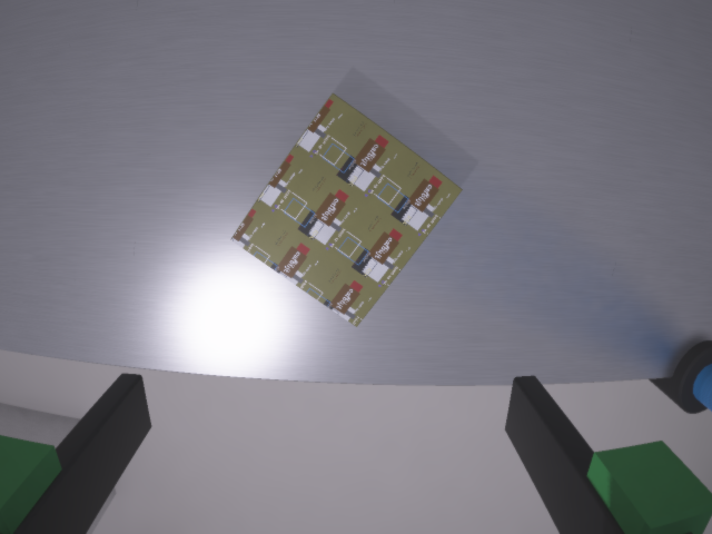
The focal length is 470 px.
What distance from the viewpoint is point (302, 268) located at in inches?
15.20

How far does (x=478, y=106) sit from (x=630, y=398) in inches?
60.32

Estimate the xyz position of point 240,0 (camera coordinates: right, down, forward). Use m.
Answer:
(-0.099, -0.233, 0.361)

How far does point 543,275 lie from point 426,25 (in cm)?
25.2

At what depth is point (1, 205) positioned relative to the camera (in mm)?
399

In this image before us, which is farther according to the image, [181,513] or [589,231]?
[181,513]

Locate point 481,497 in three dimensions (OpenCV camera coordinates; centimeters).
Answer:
(46.5, 84.4, 156.2)

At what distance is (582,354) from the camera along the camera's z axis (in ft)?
1.476

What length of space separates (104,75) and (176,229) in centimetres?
16.5

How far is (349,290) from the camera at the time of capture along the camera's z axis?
1.285 feet

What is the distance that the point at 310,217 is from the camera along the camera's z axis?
376 millimetres

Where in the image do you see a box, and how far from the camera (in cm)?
[345,210], 37.5 cm

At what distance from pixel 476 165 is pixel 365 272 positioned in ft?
0.447

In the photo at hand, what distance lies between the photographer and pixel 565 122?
392 millimetres

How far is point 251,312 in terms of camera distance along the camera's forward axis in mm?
431

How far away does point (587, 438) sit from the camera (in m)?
1.512
